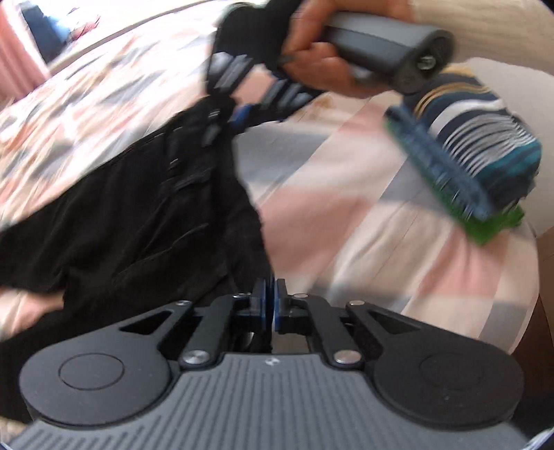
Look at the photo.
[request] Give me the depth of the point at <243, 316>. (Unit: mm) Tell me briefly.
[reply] 99 millimeters or so.
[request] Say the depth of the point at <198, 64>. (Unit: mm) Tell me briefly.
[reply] About 551 millimeters.
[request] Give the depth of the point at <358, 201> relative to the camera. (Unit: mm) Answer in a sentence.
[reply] It's about 352 millimeters away.
